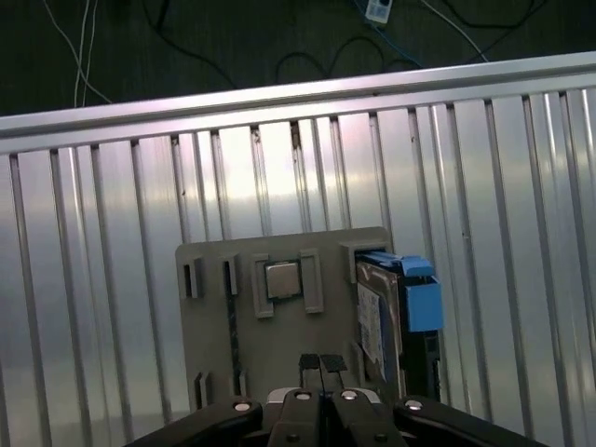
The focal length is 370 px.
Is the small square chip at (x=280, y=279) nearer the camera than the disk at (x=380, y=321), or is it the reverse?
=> The disk
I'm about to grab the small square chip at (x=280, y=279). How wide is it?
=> 3.2 centimeters
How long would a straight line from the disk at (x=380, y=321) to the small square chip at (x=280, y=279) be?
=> 12.0 centimeters
